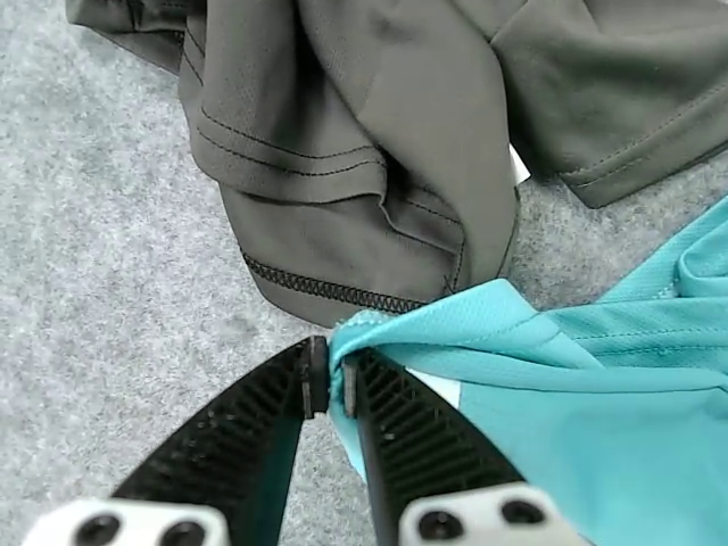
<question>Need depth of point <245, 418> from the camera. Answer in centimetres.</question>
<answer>Roughly 9.9 centimetres from the viewpoint.</answer>
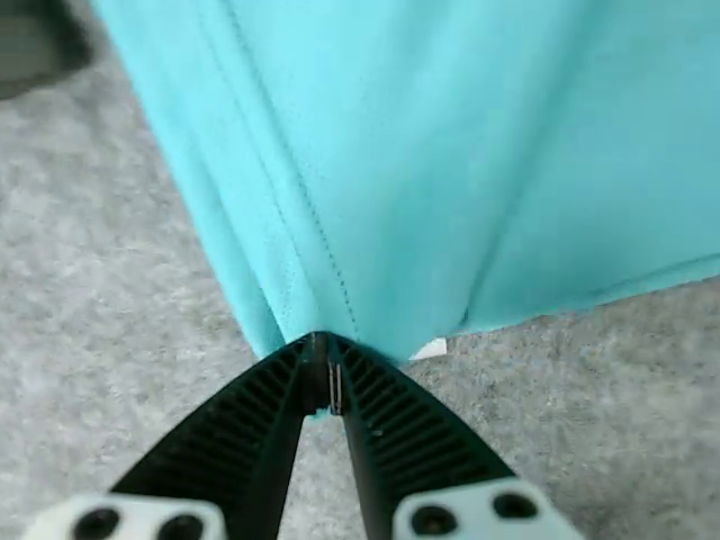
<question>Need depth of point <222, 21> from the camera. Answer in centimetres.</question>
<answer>Roughly 11.8 centimetres from the viewpoint.</answer>
